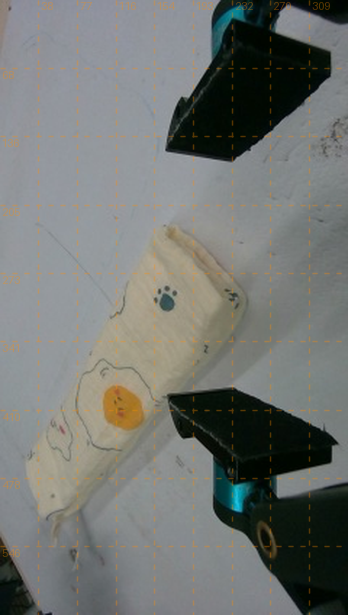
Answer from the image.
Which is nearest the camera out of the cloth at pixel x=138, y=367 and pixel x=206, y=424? pixel x=206, y=424
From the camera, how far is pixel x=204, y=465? about 21.7 cm
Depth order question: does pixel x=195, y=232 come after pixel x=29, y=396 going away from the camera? no
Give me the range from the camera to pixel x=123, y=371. about 20.7 cm
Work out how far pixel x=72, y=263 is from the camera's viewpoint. about 25.8 cm
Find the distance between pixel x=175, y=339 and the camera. about 17.6 cm
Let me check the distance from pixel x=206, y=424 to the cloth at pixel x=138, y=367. about 12.1 cm
